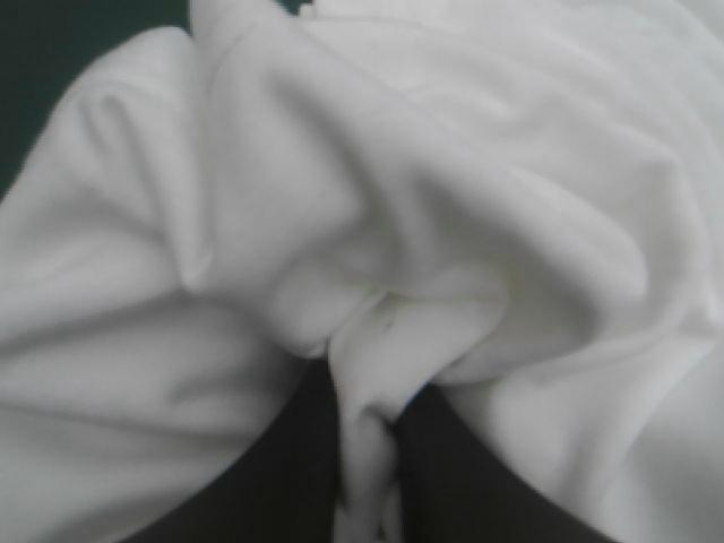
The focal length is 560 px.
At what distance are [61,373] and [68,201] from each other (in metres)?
0.031

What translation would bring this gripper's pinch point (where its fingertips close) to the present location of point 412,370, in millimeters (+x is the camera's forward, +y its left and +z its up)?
(-25, -8, 10)

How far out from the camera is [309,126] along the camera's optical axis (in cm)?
9.0

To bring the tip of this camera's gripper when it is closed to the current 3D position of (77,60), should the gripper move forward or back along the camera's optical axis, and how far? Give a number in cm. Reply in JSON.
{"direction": "forward", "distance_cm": 3.2}

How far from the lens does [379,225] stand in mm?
94

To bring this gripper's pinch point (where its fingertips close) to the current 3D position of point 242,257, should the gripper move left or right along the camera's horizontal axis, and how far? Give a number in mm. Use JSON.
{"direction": "left", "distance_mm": 21}

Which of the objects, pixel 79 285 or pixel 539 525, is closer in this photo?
pixel 539 525

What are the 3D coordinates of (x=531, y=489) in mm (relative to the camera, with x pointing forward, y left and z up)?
(72, -22, -31)

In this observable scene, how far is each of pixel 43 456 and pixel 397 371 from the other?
0.066m

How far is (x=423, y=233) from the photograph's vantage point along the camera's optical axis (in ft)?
0.306

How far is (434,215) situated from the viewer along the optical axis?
0.301 ft

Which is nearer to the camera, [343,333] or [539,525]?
[539,525]

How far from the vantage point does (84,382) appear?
10.0 centimetres

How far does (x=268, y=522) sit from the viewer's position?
0.205ft

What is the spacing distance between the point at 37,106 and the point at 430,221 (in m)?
0.121

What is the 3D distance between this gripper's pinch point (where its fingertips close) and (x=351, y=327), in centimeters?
2.7

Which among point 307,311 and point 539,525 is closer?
point 539,525

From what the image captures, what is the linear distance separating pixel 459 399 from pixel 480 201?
0.139 ft

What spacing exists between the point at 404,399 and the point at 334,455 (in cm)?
1.7

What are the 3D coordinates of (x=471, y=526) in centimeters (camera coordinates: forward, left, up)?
(6.2, -1.2, -3.1)

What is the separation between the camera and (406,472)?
8.1 centimetres

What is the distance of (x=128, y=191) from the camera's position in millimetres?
99

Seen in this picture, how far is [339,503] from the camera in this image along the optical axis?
95 mm

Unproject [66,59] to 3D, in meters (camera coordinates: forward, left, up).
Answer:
(0.155, 0.081, 0.051)
